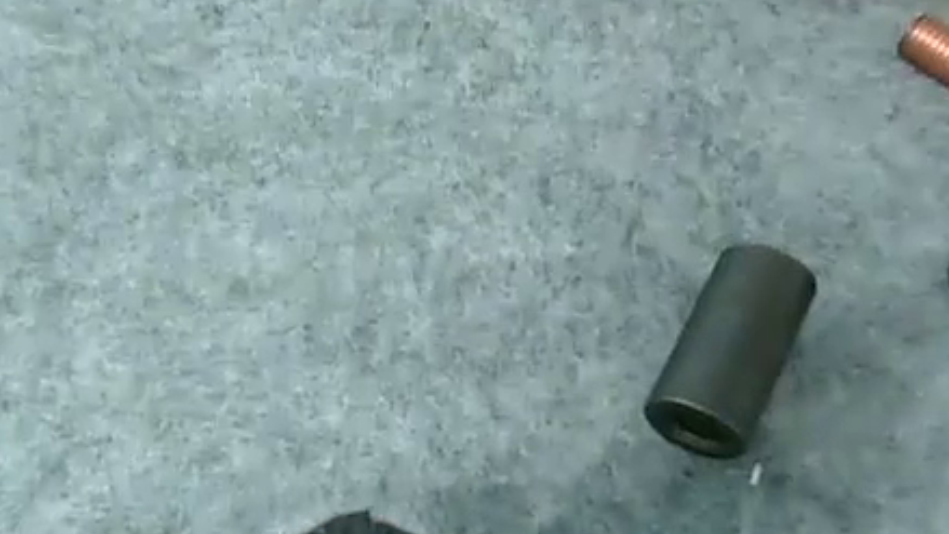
How far back from the lens is the loose sleeve (centimetres)? 16.1
Looking at the loose sleeve, how wide is it (centimetres)? 1.7
What is the length of the loose sleeve at its widest or tallest, whichever is longer (centimetres)? 3.7
